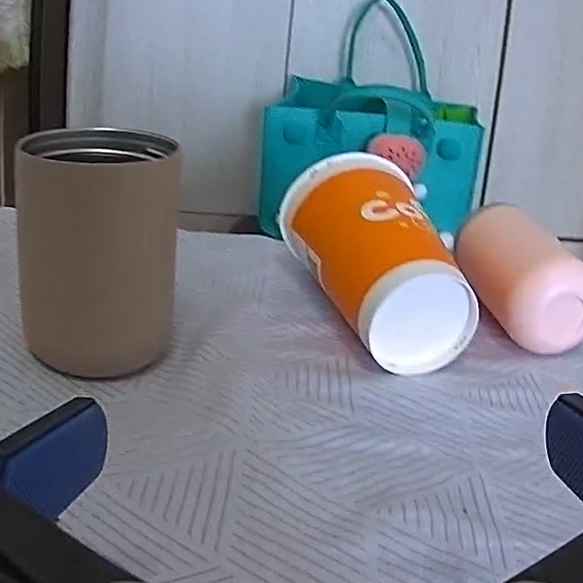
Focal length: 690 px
**If the orange paper cup were pushed straight away from the pink bottle at (529, 290), which way would it move from the camera's view, left or right?**
left

**For someone standing in front of the camera and facing it, is the pink bottle at (529, 290) to their right or left?**
left

